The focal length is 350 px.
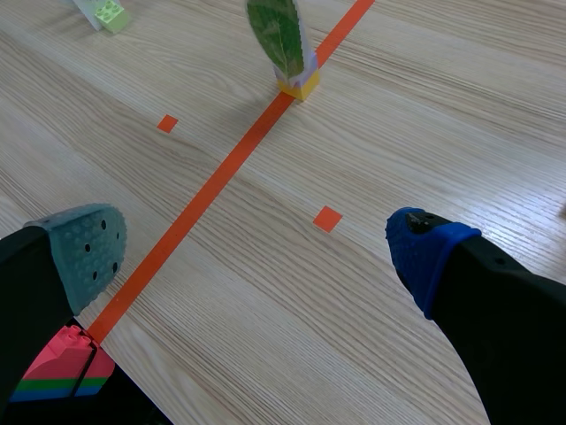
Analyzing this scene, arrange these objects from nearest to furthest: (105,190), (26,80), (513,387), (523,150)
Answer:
1. (513,387)
2. (523,150)
3. (105,190)
4. (26,80)

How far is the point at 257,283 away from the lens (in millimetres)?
301

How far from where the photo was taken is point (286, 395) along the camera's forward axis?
0.263 metres

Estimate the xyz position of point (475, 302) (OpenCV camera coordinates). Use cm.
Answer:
(4.4, 2.1, 8.0)

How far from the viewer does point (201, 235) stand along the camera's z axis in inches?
12.97

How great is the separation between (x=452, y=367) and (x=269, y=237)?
176mm

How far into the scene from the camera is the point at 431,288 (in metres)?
0.095

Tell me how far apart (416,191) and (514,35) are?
0.205m

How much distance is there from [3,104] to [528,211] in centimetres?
62.9

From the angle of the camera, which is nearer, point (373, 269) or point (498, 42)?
point (373, 269)

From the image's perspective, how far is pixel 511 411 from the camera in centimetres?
6.9

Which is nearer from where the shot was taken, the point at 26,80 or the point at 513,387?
the point at 513,387

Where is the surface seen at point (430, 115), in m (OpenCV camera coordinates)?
(0.137, -0.092, 0.331)

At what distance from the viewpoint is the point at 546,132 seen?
0.992ft

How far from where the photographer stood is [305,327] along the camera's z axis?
0.916 feet

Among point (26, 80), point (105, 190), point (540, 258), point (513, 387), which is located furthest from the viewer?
point (26, 80)

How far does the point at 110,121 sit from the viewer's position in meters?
0.412

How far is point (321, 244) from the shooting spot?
30.3cm

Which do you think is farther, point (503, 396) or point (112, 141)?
point (112, 141)

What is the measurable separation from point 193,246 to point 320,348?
0.148 metres

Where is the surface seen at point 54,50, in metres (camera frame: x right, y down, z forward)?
(-0.335, -0.230, 0.489)

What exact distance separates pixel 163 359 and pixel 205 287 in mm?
68

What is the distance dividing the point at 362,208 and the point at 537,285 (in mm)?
246
